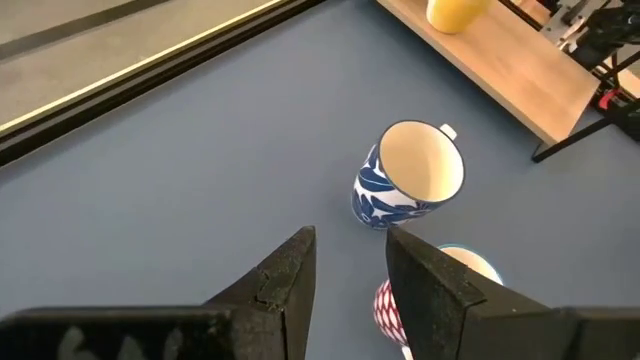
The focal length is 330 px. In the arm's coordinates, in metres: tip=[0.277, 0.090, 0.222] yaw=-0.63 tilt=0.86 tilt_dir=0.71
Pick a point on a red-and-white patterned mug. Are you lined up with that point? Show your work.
Red-and-white patterned mug: at (385, 311)
Where the gripper would land, going straight down: (274, 311)
Error right in the image ≈ 0.093 m
Error up in the image ≈ -0.003 m
Image right, in the arm's axes = (cos(yaw), sin(yaw)) = (cos(-0.63), sin(-0.63)) = (0.808, -0.589)
Image up, in the arm's axes = (-sin(yaw), cos(yaw)) = (0.589, 0.808)
Move = error right * image right + error up * image up = 0.093 * (0.808, -0.589) + (-0.003) * (0.589, 0.808) = (0.073, -0.057) m
Goal = tip + move = (0.277, 0.090) + (0.073, -0.057) = (0.350, 0.033) m
Distance to move = sqrt(0.073^2 + (-0.057)^2) = 0.093 m
Lined up (within 0.02 m)? 0.093 >= 0.02, so no
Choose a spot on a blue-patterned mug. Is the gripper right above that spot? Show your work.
Blue-patterned mug: at (410, 178)
Where the gripper would land, going straight down: (274, 311)
Error right in the image ≈ 0.120 m
Error up in the image ≈ 0.120 m
Image right, in the arm's axes = (cos(yaw), sin(yaw)) = (cos(-0.63), sin(-0.63)) = (0.808, -0.589)
Image up, in the arm's axes = (-sin(yaw), cos(yaw)) = (0.589, 0.808)
Move = error right * image right + error up * image up = 0.120 * (0.808, -0.589) + 0.120 * (0.589, 0.808) = (0.168, 0.026) m
Goal = tip + move = (0.277, 0.090) + (0.168, 0.026) = (0.445, 0.116) m
Distance to move = sqrt(0.168^2 + 0.026^2) = 0.170 m
Lined up (within 0.02 m)? 0.170 >= 0.02, so no
